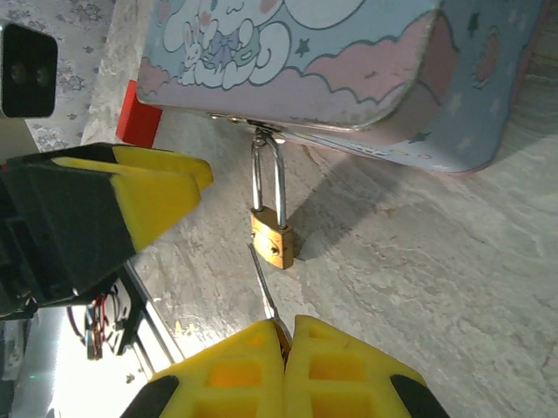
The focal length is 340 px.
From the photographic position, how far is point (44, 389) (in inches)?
21.45

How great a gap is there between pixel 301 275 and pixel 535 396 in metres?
0.108

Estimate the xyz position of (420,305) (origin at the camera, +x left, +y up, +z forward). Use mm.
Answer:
(-58, -39, 139)

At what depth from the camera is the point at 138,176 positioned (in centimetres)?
14.4

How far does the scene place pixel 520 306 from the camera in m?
0.115

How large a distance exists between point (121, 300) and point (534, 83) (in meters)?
0.366

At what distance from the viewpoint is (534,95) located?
119 mm

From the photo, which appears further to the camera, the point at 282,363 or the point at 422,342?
the point at 422,342

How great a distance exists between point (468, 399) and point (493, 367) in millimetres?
16

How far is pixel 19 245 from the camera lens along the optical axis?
5.76 inches

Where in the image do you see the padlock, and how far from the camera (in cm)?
(273, 239), 18.0 cm

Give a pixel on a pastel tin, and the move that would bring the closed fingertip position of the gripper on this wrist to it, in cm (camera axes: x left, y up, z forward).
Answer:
(349, 61), offset (-1.6, 7.3, -0.7)

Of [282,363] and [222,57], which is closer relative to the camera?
[282,363]

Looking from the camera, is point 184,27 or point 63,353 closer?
point 184,27

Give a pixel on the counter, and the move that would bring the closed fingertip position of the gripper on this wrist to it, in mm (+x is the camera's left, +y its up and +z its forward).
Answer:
(436,287), offset (-61, 4, 42)

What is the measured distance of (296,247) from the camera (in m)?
0.192

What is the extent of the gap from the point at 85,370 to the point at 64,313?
0.458 feet

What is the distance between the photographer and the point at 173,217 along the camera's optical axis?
0.156 m

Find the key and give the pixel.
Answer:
(264, 292)

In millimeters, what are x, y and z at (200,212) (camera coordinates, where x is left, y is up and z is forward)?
(63, -2, 270)

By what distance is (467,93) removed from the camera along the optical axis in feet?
0.308
